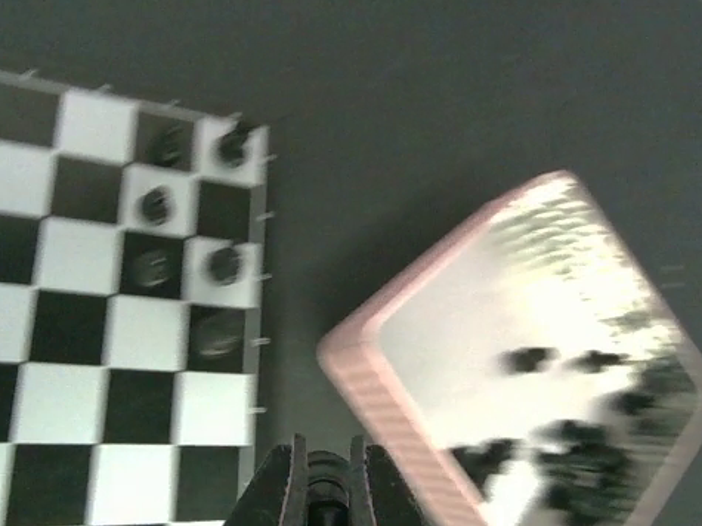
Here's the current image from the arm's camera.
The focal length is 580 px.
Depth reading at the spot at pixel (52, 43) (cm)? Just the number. 28.1
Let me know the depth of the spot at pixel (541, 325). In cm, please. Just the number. 36.6
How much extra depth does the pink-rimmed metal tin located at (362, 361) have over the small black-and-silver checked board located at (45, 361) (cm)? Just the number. 3.5
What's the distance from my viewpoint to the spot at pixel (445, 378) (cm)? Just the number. 32.5
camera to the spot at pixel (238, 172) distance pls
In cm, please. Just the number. 29.0
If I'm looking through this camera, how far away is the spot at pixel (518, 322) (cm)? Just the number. 35.8
